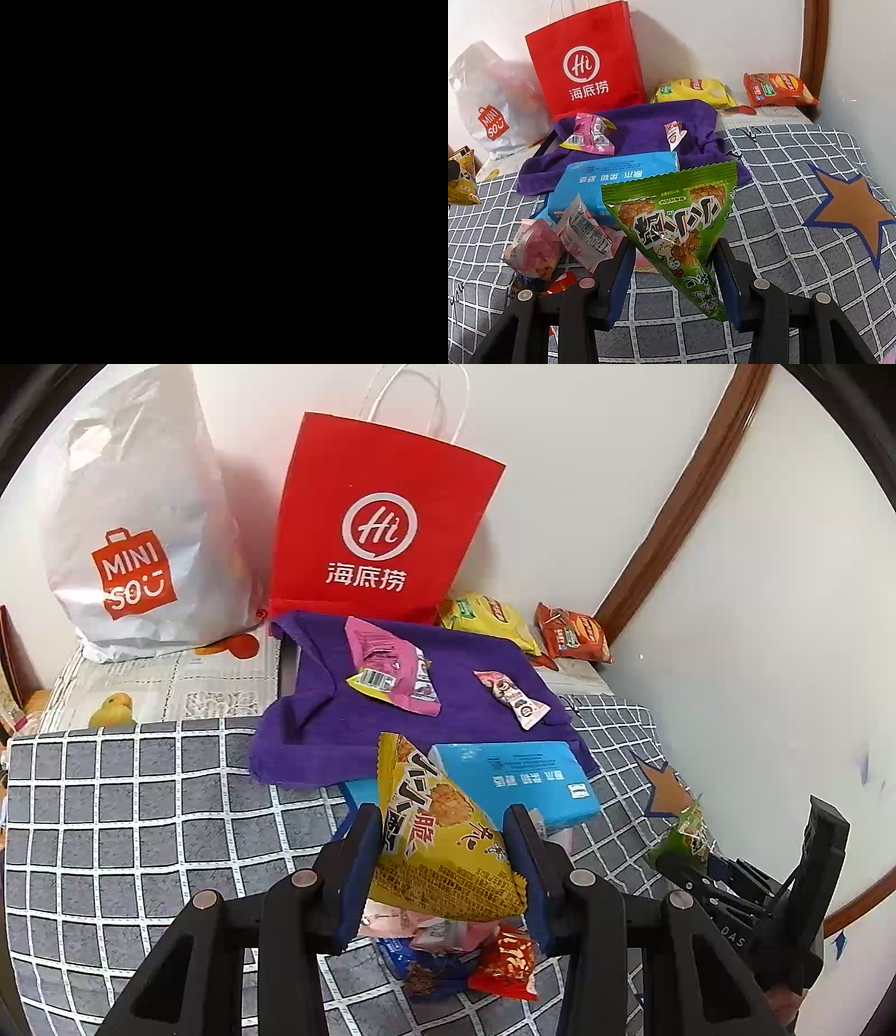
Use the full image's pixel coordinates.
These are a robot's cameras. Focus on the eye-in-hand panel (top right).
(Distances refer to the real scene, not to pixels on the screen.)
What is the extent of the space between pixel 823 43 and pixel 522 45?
2.654ft

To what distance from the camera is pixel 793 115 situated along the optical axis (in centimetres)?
43.0

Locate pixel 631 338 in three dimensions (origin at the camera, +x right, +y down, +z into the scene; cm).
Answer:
(-3.7, 14.3, 15.6)

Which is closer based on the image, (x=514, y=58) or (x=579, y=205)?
(x=579, y=205)

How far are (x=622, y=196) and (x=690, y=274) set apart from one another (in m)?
0.050

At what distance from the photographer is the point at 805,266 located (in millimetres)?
183

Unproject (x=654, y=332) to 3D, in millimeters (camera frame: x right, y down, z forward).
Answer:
(-17, 136, 159)

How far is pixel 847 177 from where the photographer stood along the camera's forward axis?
0.267 meters

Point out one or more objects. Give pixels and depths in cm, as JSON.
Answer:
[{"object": "purple towel", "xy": [642, 126], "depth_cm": 42.7}, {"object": "red paper bag", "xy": [587, 66], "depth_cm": 38.1}, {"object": "green triangular snack packet", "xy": [674, 226], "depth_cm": 9.4}, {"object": "bed", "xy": [791, 174], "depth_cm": 28.6}]

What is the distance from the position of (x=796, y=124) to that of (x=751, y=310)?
1.373 ft

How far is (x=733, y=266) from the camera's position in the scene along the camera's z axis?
3.34 inches

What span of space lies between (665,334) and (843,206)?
277 millimetres

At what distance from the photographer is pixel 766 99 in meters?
0.454

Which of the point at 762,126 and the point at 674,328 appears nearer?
the point at 674,328

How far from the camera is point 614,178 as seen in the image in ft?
0.774

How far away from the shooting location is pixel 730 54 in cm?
47.6

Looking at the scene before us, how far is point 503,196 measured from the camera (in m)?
0.325

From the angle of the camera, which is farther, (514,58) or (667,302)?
(514,58)
